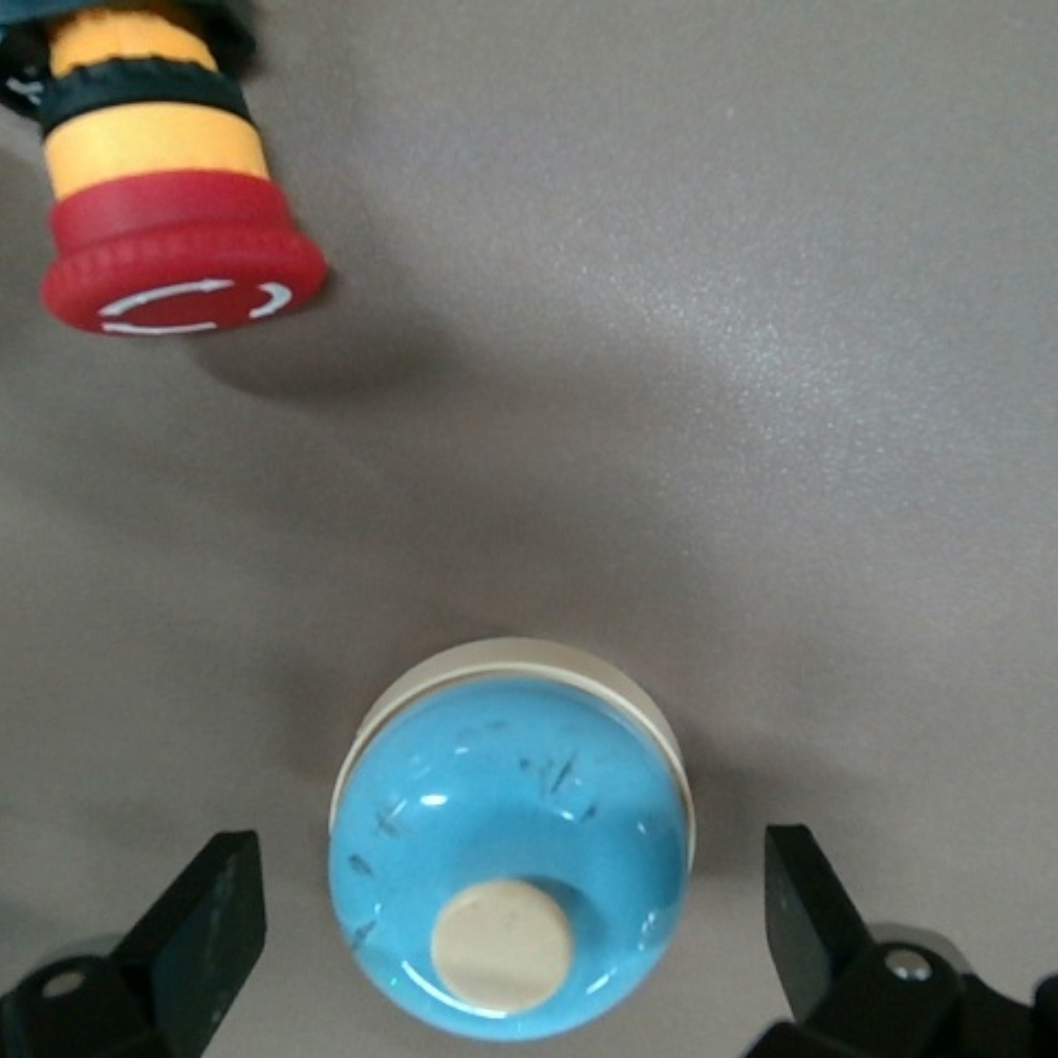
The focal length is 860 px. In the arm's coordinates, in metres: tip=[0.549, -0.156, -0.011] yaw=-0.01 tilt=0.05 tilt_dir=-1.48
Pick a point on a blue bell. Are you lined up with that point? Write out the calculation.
Blue bell: pixel (512, 849)
Spot straight below the gripper: (512, 842)
Gap right in the image ≈ 0.003 m
Gap up in the image ≈ 0.021 m
Image right, in the arm's axes = (cos(yaw), sin(yaw)) = (cos(-0.01), sin(-0.01)) = (1.000, -0.010)
Image up, in the arm's axes = (-sin(yaw), cos(yaw)) = (0.010, 1.000)
Move = gap right · image right + gap up · image up = 0.003 · (1.000, -0.010) + 0.021 · (0.010, 1.000) = (0.003, 0.021) m
New position = tip + move = (0.549, -0.156) + (0.003, 0.021) = (0.552, -0.135) m
Distance to move = √(0.003² + 0.021²) = 0.021 m
Lined up (within 0.02 m)? 0.021 ≥ 0.02, so no
